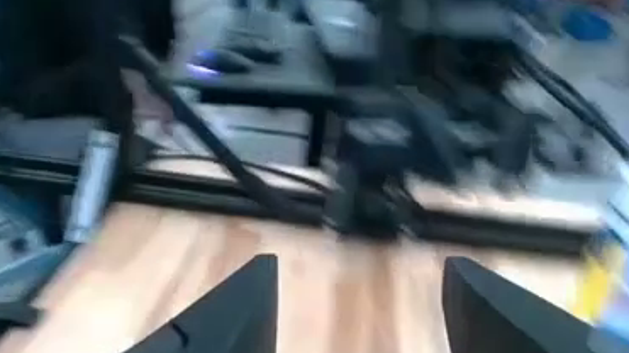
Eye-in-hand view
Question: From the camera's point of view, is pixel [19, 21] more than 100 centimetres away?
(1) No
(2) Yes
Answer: (1) No

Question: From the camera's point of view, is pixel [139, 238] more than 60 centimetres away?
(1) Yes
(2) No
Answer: (1) Yes

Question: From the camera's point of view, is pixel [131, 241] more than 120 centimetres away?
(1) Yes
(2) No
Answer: (2) No

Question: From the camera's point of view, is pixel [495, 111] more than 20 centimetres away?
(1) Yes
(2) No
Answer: (1) Yes

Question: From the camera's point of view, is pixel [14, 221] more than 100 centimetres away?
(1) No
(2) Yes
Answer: (1) No

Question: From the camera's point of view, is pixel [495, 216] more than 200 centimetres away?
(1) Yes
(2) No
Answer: (2) No

